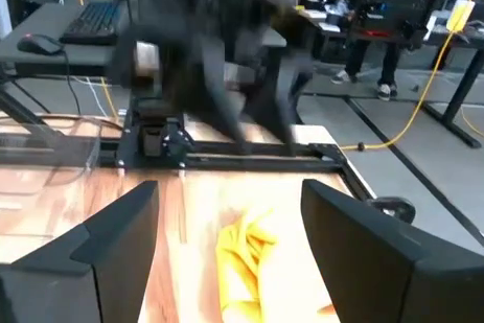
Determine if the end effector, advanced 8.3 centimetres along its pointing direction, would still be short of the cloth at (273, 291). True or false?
True

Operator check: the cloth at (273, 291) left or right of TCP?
Right

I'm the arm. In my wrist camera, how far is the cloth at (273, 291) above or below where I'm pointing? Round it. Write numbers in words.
Down by twenty-five centimetres

